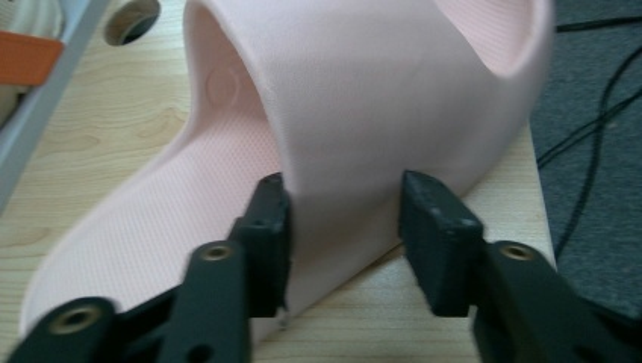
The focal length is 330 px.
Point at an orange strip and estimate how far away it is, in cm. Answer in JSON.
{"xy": [29, 53], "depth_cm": 21.1}
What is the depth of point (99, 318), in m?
0.055
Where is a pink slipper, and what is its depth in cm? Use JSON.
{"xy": [353, 91], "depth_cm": 8.5}
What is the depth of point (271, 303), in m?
0.076
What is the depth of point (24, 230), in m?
0.188
